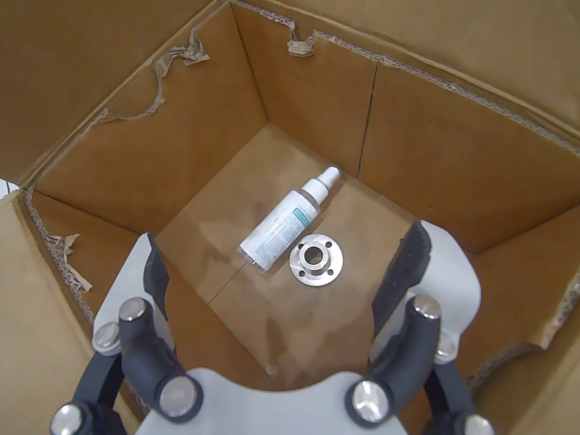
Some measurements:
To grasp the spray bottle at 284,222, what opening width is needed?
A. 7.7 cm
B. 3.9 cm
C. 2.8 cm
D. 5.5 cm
B
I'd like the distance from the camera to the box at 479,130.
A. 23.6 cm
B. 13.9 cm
B
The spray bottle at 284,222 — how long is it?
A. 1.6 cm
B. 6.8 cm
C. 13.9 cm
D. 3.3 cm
C
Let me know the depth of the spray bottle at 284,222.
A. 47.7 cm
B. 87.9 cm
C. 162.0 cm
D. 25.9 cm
D
